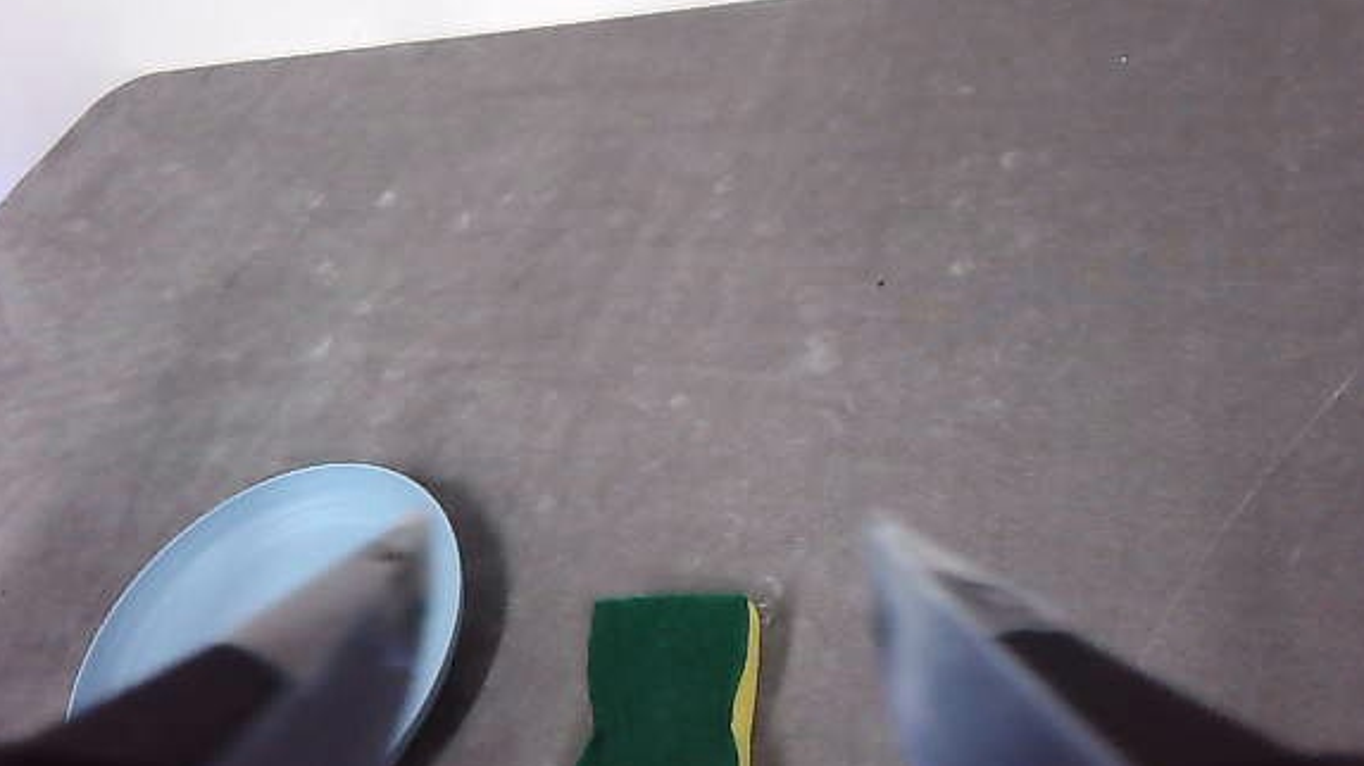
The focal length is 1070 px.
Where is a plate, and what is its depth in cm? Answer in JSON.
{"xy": [265, 569], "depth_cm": 55.1}
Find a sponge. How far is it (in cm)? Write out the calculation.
Pixel: (662, 717)
Opposite edges: (591, 729), (755, 737)
Apparent size = sqrt((755 - 591)^2 + (737 - 729)^2) = 164 px
Real size ≈ 6.4 cm
Depth = focal length * real size / apparent size = 1070 * 6.4 / 164 = 41.8 cm
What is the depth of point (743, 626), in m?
0.422
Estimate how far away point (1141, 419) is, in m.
0.460
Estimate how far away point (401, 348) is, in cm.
64.7
